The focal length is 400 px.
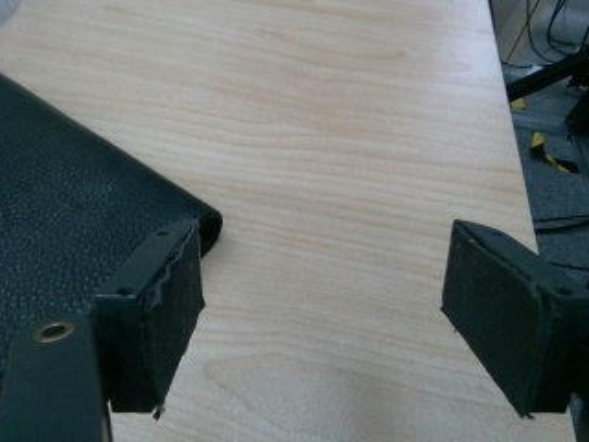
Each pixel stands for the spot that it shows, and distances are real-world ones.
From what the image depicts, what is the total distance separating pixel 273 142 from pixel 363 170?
0.155 feet

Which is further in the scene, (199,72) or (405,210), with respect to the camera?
(199,72)

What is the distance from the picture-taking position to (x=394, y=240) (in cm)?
16.8

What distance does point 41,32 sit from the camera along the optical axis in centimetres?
25.6

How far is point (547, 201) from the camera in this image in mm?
960

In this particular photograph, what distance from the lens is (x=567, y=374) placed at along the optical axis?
6.8cm

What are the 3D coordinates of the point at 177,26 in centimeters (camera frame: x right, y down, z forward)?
(-7.9, -13.2, 26.9)

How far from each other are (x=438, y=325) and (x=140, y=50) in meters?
0.231

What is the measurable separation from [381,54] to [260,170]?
0.133 m

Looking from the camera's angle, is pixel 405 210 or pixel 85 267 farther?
pixel 405 210

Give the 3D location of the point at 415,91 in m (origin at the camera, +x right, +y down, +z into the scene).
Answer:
(0.071, -0.077, 0.236)

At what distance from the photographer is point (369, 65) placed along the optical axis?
25.1cm

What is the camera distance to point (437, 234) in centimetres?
17.1

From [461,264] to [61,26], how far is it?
0.958ft

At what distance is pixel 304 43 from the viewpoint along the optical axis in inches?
10.36

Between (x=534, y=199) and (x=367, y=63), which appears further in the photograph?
(x=534, y=199)

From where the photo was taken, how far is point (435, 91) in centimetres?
23.7

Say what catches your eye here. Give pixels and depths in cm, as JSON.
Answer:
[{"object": "black leather case", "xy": [0, 201], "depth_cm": 14.6}]
